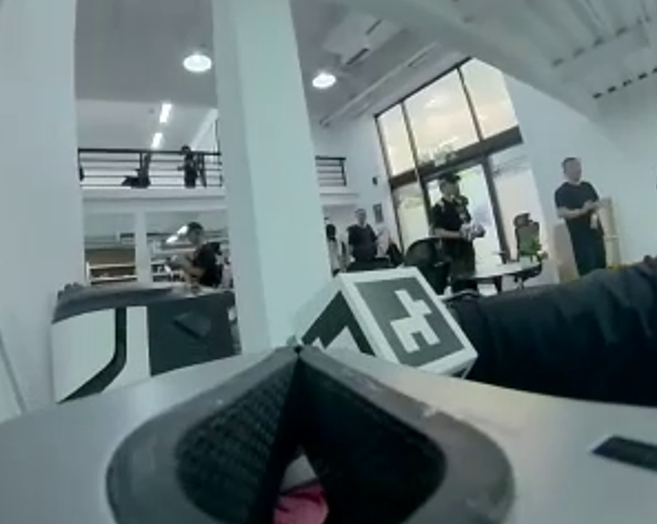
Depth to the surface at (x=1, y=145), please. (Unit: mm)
Its depth is about 826 mm.
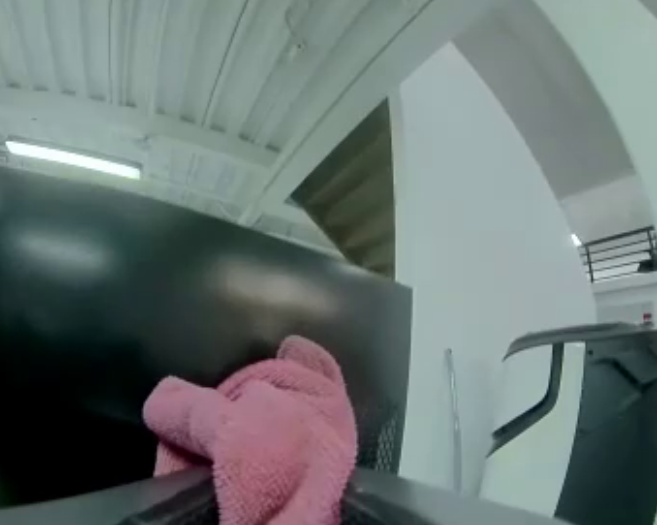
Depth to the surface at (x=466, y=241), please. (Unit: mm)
Its depth is about 1460 mm.
